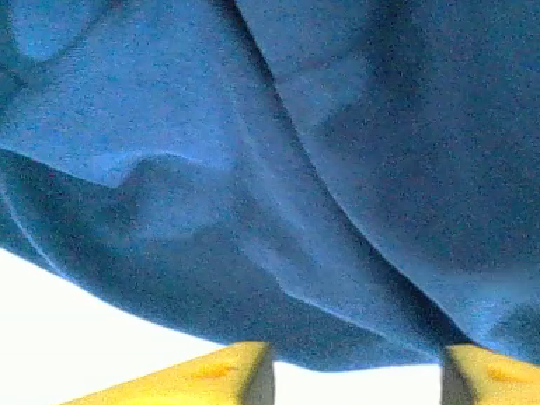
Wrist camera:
The approach depth from the fingertips to the navy cloth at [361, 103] is about 6 centimeters.
In the camera picture, the vertical way to aim at the navy cloth is up.
